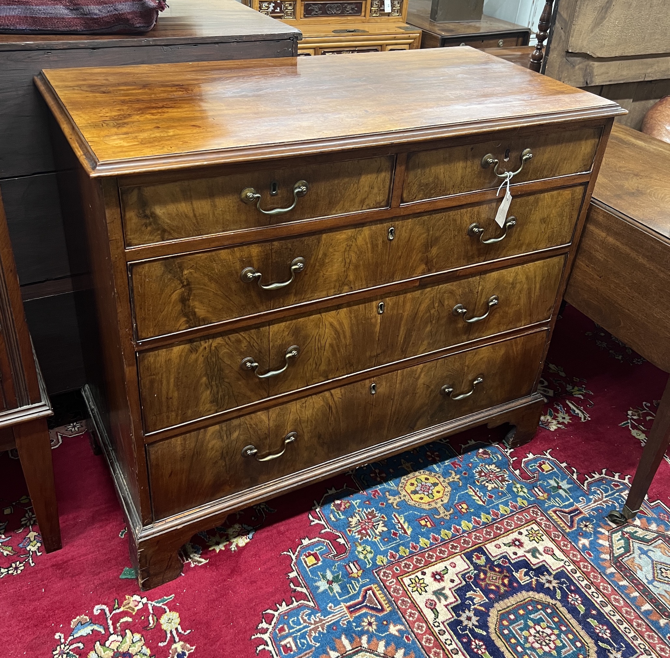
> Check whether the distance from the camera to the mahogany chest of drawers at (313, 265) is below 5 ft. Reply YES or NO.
NO
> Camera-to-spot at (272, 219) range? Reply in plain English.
It's 6.0 ft away.
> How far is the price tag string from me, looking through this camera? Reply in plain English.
About 6.6 ft.
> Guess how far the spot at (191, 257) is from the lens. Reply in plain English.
Its depth is about 5.8 ft.
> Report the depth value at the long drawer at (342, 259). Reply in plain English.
Its depth is about 6.4 ft.
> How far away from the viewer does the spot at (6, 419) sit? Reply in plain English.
I'd estimate 6.4 ft.
